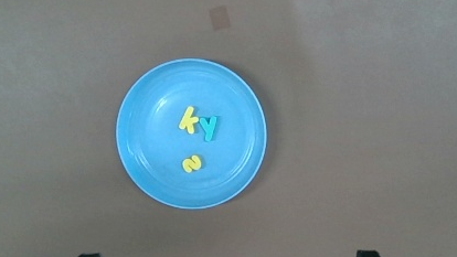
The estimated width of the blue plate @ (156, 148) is 197 millimeters.
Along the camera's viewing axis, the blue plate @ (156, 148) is 578 millimeters out.
